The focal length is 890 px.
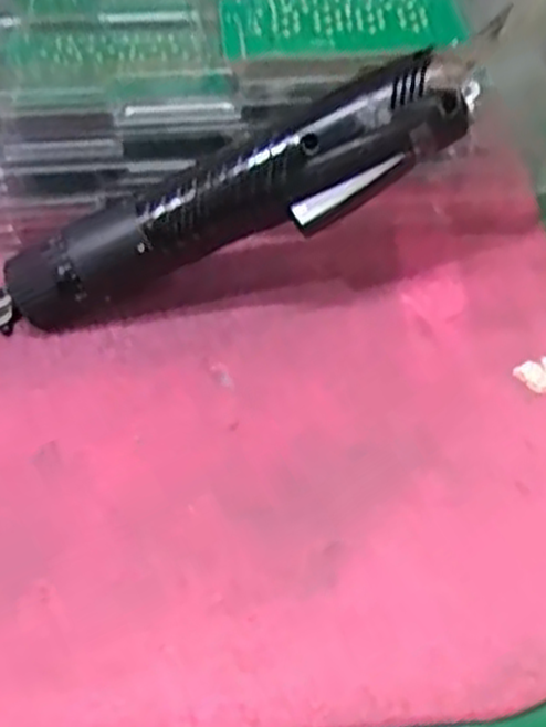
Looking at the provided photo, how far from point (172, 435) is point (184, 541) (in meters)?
0.047

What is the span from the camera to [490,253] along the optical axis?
0.418 m

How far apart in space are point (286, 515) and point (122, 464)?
0.228 ft

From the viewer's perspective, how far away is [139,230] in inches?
14.38

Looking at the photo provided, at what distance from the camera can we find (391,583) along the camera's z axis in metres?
0.312

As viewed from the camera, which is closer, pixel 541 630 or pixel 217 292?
pixel 541 630

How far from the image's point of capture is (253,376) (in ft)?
1.233

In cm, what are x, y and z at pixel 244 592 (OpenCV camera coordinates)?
(-1.0, 8.3, 31.7)

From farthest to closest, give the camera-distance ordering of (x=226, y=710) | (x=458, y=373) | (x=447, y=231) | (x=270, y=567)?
(x=447, y=231) > (x=458, y=373) > (x=270, y=567) > (x=226, y=710)

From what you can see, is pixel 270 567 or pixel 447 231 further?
pixel 447 231

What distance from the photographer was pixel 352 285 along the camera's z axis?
40.0cm

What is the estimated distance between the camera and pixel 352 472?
0.341 meters

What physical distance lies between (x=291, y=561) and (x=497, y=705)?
87mm

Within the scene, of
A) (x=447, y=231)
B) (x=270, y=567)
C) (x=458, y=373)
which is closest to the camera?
(x=270, y=567)

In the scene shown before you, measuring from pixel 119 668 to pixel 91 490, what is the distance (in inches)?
3.01

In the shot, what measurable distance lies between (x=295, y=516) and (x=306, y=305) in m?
0.104

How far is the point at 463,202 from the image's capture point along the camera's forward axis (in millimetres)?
429

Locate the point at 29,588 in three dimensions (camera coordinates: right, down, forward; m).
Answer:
(-0.088, 0.082, 0.323)

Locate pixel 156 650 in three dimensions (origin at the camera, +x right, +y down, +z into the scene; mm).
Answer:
(-40, 98, 302)

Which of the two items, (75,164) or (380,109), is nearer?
(380,109)

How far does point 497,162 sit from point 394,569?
21.4 centimetres

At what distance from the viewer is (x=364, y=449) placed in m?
0.346

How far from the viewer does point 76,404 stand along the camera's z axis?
370mm
